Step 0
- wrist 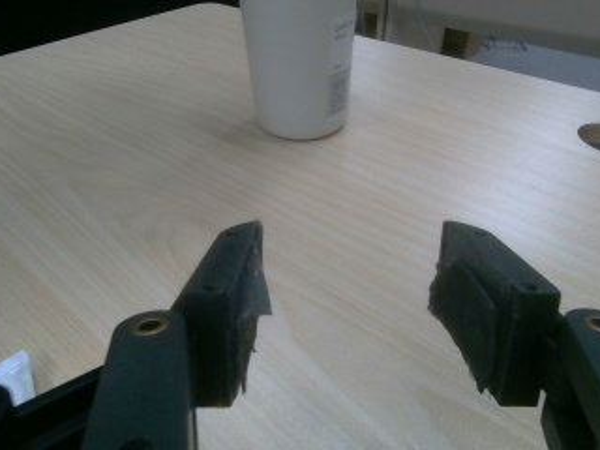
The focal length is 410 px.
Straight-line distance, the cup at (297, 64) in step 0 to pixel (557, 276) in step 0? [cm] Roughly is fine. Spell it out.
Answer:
Nineteen centimetres
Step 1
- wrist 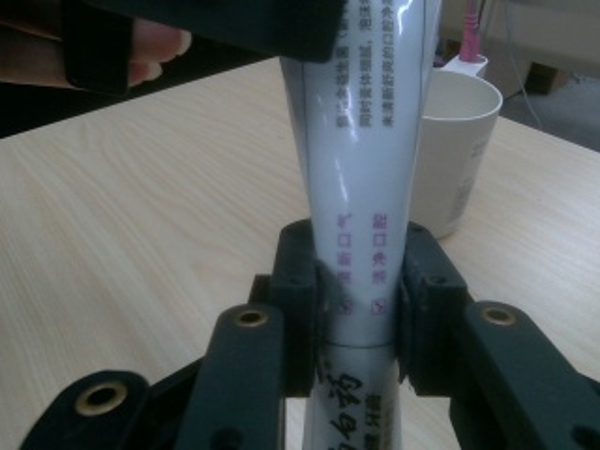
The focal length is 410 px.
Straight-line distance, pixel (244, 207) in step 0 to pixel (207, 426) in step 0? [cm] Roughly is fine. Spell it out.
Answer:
Thirteen centimetres
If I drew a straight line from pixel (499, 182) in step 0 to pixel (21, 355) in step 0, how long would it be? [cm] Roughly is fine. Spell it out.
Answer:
Twenty-six centimetres
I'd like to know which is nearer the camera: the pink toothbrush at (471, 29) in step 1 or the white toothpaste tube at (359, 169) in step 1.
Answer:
The white toothpaste tube
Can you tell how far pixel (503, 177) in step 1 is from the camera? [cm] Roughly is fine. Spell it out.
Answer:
Thirty-five centimetres
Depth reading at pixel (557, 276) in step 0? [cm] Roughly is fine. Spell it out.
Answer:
Nineteen centimetres
